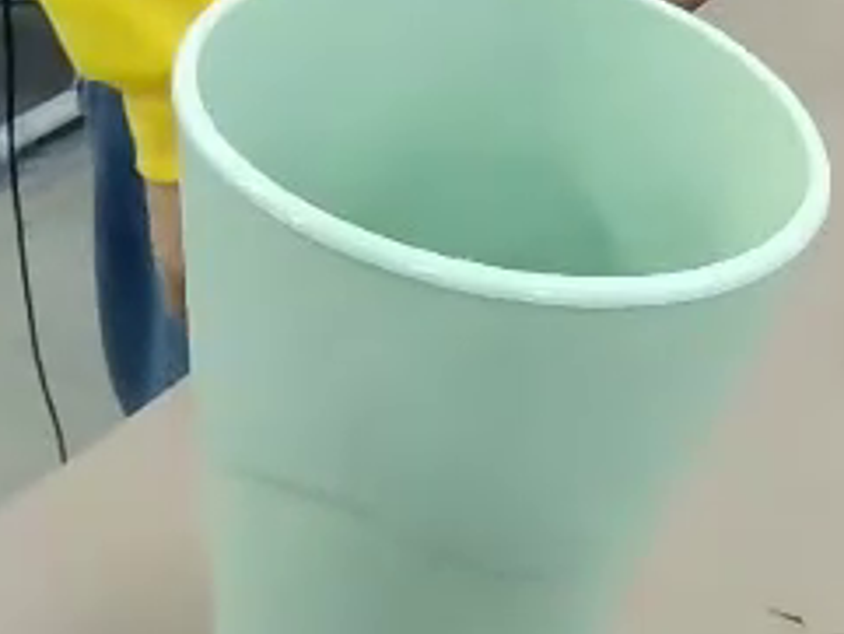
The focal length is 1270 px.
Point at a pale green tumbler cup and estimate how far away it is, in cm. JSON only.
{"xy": [502, 197], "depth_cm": 20.8}
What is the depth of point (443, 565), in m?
0.17
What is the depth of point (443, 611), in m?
0.18
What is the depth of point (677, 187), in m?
0.19
